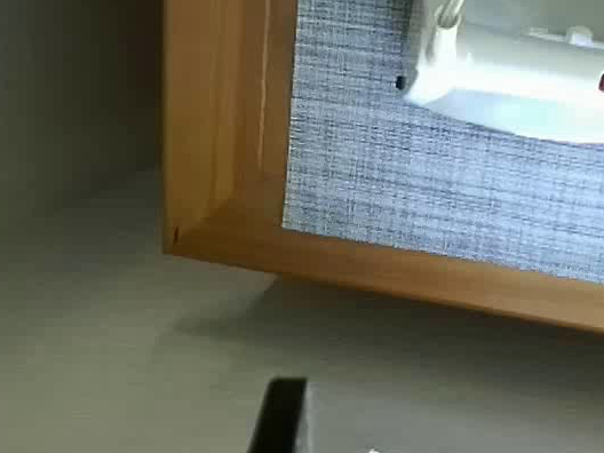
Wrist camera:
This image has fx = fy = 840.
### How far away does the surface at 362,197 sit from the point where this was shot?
66.2 cm.

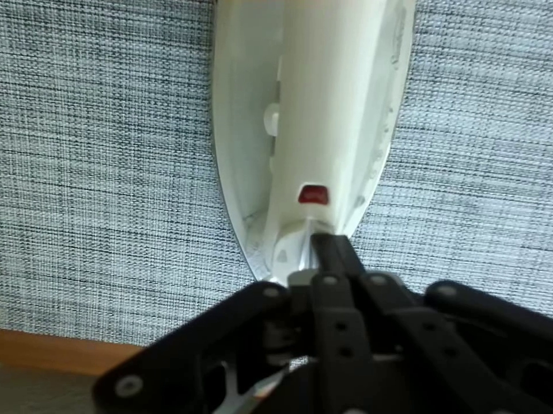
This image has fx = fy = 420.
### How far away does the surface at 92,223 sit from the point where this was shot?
30.3 cm.

